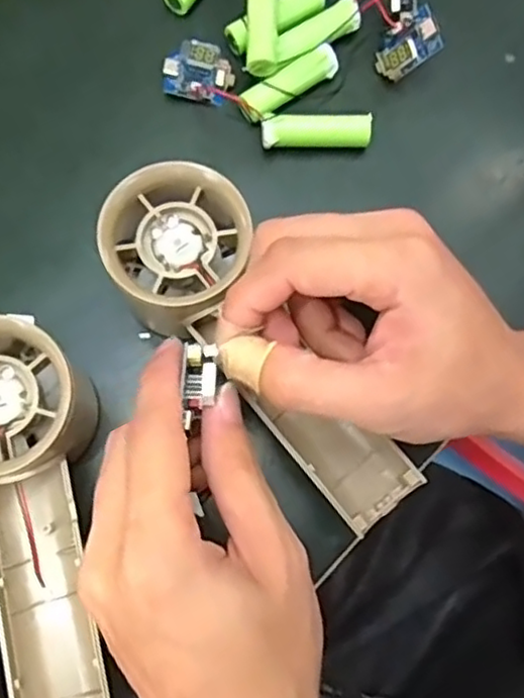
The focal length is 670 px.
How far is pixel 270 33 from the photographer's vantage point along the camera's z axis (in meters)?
0.307

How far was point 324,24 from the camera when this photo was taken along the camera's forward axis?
1.038 ft

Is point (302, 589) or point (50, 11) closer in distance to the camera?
point (302, 589)

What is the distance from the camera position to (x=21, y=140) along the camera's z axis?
31.8 centimetres

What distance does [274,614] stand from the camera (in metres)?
0.198

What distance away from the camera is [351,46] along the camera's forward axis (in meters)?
0.328

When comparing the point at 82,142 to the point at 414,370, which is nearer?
the point at 414,370

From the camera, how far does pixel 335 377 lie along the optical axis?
220 millimetres

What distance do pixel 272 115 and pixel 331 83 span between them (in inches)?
1.59

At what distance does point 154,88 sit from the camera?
0.325 meters

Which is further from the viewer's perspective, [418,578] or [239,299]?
[418,578]

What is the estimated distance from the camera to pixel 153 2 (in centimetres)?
33.6

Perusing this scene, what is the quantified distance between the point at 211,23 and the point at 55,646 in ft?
0.939

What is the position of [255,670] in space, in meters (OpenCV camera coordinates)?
(-0.002, 0.092, 0.192)

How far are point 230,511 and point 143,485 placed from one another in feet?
0.117

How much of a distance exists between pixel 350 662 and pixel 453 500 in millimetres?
142

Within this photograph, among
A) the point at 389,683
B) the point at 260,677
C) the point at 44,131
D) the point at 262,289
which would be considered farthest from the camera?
the point at 389,683

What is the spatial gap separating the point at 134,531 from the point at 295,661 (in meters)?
0.064

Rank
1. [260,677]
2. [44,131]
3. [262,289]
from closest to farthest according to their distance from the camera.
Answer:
[260,677] < [262,289] < [44,131]

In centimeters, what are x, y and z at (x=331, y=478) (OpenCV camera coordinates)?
(2.7, 5.1, 26.2)

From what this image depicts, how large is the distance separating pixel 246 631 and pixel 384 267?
0.117 meters

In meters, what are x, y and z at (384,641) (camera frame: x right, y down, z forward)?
(0.078, 0.188, 0.430)

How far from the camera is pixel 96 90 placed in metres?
0.326
